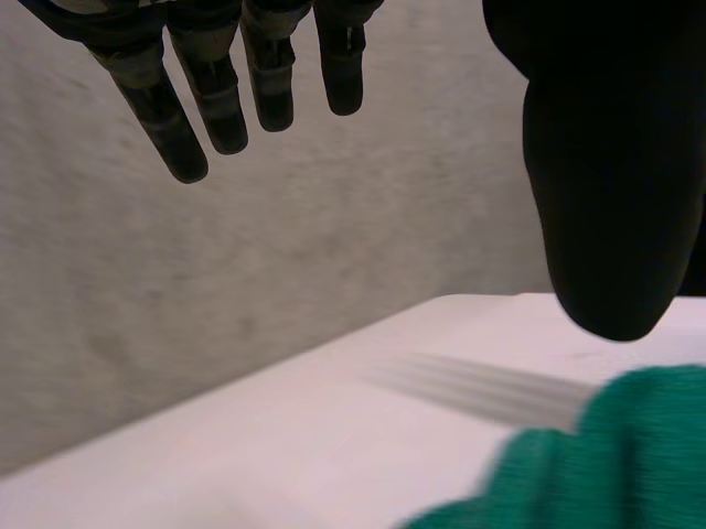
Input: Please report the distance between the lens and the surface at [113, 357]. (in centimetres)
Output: 54.2
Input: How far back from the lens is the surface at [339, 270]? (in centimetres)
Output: 75.8
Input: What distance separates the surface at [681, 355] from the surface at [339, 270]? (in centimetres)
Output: 49.1
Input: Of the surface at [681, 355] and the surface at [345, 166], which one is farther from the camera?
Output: surface at [345, 166]
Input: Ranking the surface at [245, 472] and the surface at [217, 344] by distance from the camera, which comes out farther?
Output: surface at [217, 344]
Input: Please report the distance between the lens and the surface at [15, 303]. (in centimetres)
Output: 48.3
